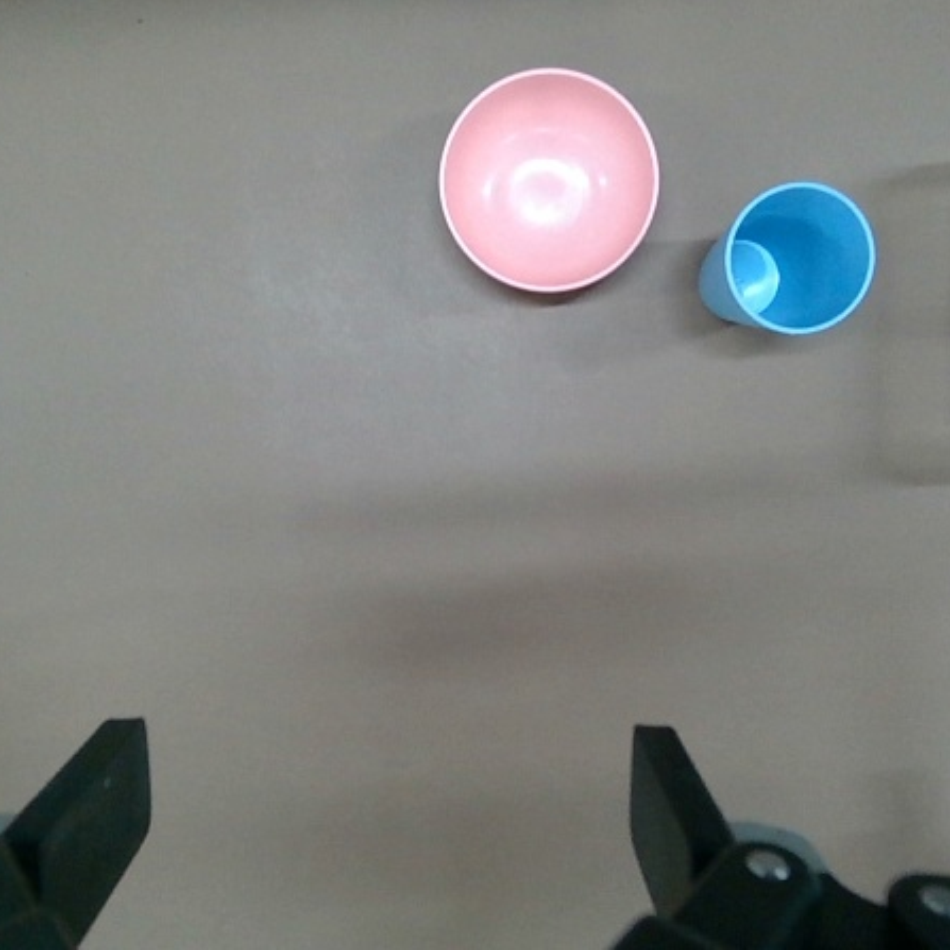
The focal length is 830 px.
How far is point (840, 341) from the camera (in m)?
0.566
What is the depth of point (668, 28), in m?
0.554
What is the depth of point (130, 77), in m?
0.563
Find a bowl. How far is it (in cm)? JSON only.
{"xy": [547, 158], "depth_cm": 54.7}
